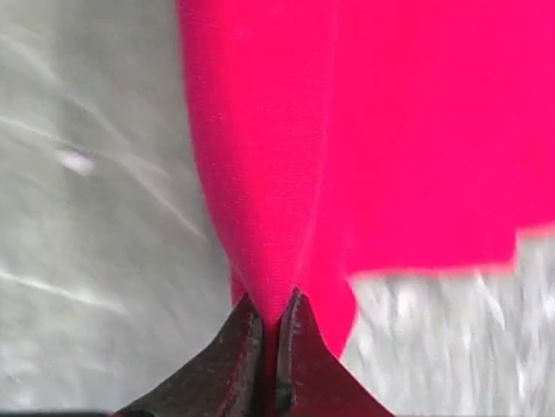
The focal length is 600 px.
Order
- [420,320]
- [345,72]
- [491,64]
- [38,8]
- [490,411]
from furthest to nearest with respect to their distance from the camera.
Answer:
[490,411], [420,320], [491,64], [345,72], [38,8]

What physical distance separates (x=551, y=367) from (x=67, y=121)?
0.25 meters

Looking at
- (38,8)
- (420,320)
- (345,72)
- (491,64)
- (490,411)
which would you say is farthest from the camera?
(490,411)

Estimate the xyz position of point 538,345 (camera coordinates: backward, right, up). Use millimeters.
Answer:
(-291, 130, -68)

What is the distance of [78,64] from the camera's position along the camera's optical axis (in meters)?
0.20

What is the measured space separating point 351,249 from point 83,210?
0.343 ft

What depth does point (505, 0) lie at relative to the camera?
0.24 m

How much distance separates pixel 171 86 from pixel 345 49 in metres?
0.06

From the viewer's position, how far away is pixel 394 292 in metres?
0.26

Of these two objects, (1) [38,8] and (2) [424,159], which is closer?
(1) [38,8]

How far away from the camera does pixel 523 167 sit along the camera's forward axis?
260 millimetres

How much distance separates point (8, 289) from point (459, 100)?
0.18 m

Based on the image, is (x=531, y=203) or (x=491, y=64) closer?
(x=491, y=64)

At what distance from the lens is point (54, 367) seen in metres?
0.22

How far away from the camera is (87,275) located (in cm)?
21.6

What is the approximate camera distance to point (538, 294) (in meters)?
0.28

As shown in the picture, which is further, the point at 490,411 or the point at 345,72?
the point at 490,411

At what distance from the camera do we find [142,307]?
0.738ft

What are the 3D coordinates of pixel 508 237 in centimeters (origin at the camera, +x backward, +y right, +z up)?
(-26.8, 10.5, -1.3)

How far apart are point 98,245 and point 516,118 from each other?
0.18 metres

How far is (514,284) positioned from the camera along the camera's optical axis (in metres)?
0.28

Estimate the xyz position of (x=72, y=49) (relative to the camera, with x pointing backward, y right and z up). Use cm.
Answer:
(-20.1, -6.7, 5.2)

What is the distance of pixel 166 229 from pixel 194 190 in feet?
0.06
